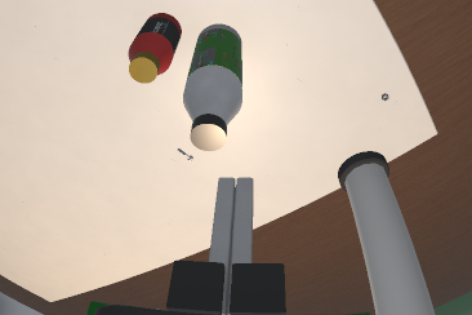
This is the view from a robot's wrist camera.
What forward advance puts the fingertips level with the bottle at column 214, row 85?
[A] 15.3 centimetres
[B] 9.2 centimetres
[A] 15.3 centimetres

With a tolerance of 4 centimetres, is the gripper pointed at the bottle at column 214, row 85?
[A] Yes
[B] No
[B] No

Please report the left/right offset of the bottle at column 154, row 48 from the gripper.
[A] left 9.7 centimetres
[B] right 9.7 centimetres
[A] left 9.7 centimetres

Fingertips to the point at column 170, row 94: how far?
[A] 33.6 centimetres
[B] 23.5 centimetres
[A] 33.6 centimetres

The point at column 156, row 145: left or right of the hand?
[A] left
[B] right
[A] left

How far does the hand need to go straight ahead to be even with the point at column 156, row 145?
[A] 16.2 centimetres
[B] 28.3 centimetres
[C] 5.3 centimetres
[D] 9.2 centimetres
[B] 28.3 centimetres

